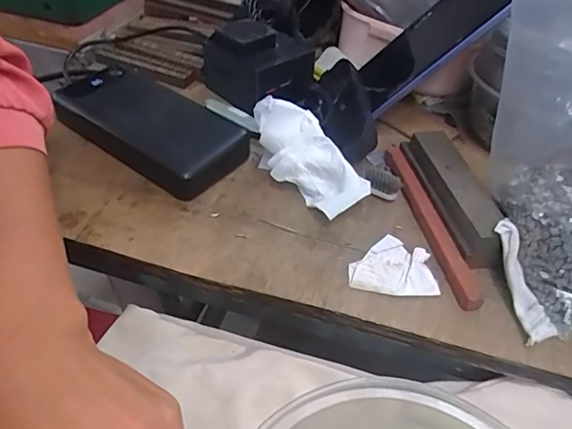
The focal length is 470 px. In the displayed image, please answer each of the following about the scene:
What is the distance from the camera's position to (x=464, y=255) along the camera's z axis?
0.296 m

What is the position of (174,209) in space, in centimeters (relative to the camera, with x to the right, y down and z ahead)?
(-7.7, -0.4, 32.5)

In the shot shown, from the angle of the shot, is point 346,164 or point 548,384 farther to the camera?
point 346,164

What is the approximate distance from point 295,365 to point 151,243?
0.388ft

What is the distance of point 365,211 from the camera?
1.108 ft

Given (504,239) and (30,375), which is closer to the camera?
(30,375)

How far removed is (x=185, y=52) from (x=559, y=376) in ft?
1.340

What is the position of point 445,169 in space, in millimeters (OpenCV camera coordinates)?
(113, -32, 332)

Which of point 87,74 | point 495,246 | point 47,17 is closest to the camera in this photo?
point 495,246

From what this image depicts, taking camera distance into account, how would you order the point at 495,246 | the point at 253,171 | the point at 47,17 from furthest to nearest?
the point at 47,17 > the point at 253,171 > the point at 495,246

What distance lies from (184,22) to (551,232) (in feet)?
1.400

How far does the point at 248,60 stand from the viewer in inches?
14.88

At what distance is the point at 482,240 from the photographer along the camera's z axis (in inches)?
11.40

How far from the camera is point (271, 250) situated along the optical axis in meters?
0.304

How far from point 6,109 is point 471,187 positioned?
0.286 m

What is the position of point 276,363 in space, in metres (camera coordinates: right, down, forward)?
(-0.006, 0.086, 0.270)

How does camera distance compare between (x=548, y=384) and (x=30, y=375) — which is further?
(x=548, y=384)

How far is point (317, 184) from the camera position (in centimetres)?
33.5

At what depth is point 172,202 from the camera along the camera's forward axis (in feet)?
1.081

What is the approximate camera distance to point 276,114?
32.7 centimetres

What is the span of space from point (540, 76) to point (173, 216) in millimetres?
272

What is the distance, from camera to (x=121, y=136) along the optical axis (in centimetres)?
34.8

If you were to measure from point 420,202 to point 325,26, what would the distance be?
0.255m
